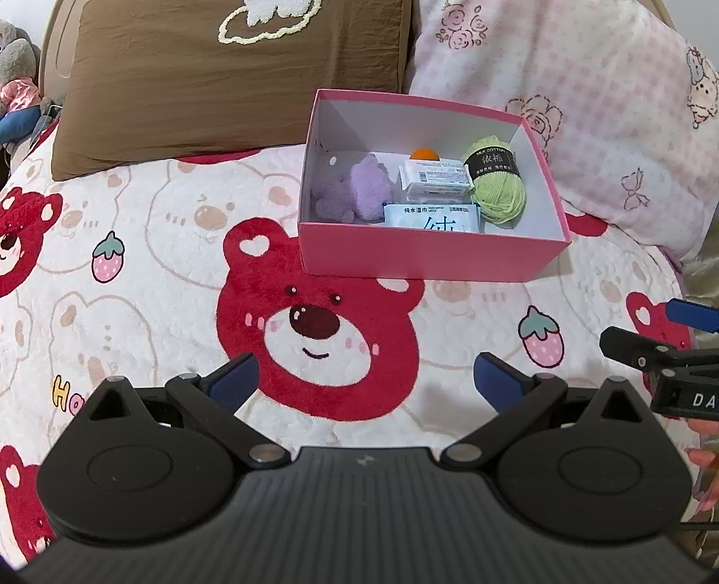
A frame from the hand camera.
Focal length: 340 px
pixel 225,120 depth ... 40 centimetres.
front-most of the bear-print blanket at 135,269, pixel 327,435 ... Pixel 327,435.
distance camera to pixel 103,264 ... 36 centimetres.
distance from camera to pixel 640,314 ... 39 centimetres.
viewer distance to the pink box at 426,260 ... 35 centimetres.
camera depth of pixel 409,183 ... 38 centimetres.
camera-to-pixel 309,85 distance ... 38 centimetres.
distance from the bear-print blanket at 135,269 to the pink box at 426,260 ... 36 centimetres.
